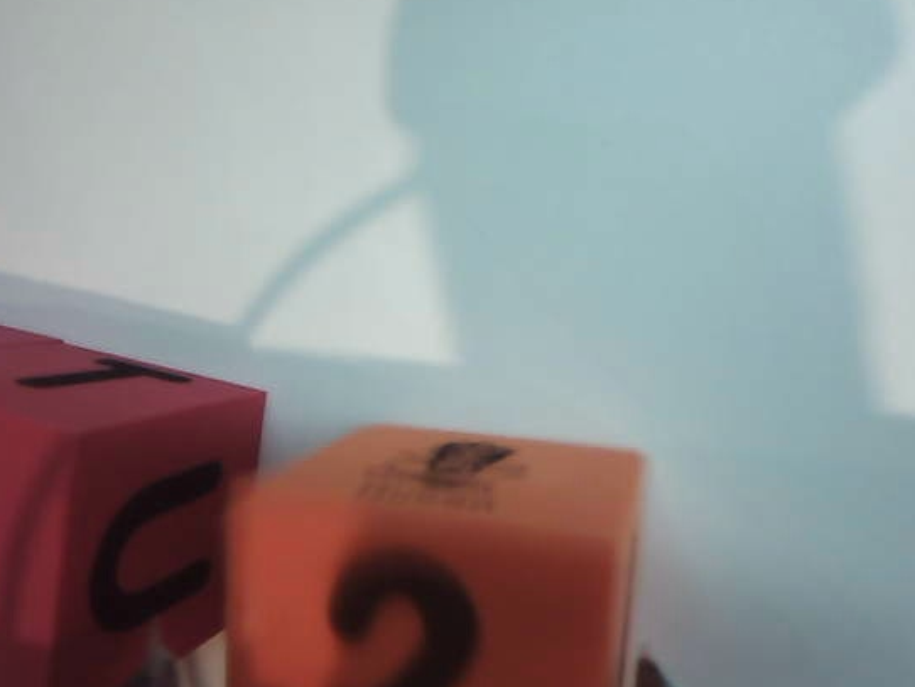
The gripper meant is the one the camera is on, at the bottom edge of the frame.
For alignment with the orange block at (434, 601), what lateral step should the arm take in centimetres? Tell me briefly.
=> 0.4cm to the right, approximately.
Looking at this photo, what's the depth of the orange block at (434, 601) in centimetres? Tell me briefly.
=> That's 9.3cm.
